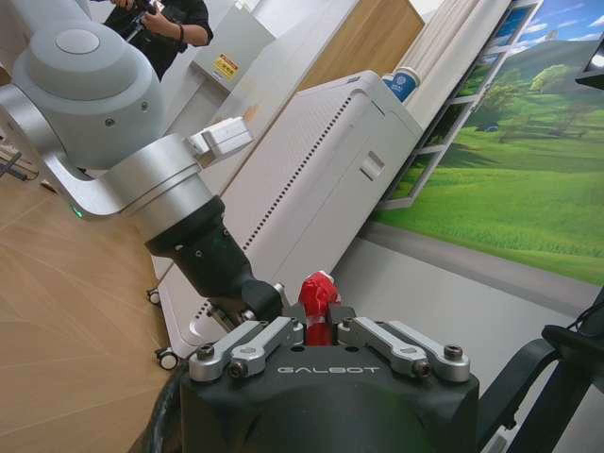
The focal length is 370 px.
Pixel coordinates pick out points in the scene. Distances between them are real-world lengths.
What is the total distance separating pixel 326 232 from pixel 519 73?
95.9 cm

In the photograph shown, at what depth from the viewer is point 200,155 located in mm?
297

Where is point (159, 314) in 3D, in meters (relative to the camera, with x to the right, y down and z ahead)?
(-0.528, 0.329, 1.414)

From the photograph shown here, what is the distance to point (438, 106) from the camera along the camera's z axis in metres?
1.492

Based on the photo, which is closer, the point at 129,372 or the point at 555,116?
the point at 129,372

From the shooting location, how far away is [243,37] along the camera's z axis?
11.078ft

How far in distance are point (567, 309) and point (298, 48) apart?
5.751ft

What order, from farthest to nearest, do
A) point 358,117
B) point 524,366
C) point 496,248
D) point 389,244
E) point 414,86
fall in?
point 389,244 > point 414,86 > point 358,117 > point 496,248 > point 524,366

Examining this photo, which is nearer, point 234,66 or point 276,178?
point 276,178

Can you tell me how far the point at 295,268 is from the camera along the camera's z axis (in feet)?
3.713

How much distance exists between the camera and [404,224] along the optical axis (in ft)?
4.475

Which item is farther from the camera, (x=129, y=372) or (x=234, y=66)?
(x=234, y=66)

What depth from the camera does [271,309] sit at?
289 millimetres

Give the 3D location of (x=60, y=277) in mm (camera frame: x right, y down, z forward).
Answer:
(-748, 156, 1164)

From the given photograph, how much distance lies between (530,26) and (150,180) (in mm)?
1754

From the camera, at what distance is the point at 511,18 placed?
157.2 cm

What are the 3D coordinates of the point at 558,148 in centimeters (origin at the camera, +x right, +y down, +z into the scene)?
(75.0, -23.1, 104.8)

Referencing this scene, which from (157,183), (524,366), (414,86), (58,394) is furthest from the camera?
(414,86)

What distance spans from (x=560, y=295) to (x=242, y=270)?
0.843 m

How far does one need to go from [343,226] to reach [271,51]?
1965 mm

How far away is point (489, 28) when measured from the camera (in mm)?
1544

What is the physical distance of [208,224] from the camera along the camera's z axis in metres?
0.282

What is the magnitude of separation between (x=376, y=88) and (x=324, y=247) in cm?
51.3
